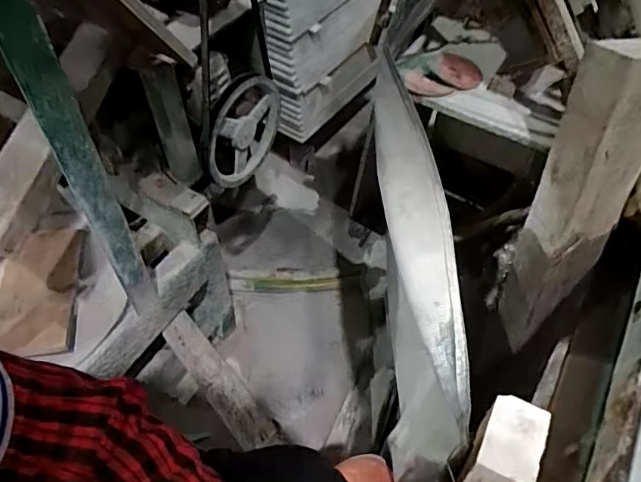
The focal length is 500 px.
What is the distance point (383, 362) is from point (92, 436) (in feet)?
3.12

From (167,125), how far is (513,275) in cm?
59.2

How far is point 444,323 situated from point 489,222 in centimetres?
75.2

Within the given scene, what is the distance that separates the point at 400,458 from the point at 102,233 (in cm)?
50.0

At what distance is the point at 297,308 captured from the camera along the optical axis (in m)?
1.31

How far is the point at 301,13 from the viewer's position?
113.1 centimetres

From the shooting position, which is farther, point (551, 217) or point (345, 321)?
point (345, 321)

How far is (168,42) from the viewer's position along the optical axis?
1.975ft

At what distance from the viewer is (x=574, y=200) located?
2.100 ft

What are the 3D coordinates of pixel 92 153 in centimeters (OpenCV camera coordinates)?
(-27.2, -10.5, 60.0)

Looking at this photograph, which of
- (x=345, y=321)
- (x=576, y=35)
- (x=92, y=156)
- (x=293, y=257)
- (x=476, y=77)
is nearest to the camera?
(x=92, y=156)

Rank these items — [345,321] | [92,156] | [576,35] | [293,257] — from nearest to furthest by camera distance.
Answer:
[92,156]
[576,35]
[345,321]
[293,257]

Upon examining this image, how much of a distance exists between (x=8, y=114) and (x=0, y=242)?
51.5cm

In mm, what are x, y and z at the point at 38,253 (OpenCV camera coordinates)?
(-480, 21, 852)

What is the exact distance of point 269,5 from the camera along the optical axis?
3.564 feet

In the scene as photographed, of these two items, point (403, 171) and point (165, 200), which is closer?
point (403, 171)

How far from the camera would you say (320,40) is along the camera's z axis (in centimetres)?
123.5

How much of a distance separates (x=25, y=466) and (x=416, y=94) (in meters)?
0.70

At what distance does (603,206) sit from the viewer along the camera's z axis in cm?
64.4

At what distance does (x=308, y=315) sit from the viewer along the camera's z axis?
51.15 inches

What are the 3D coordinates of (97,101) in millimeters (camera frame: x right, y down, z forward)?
(-335, -208, 755)

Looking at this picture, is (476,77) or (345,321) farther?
(345,321)

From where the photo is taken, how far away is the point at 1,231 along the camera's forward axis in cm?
55.9
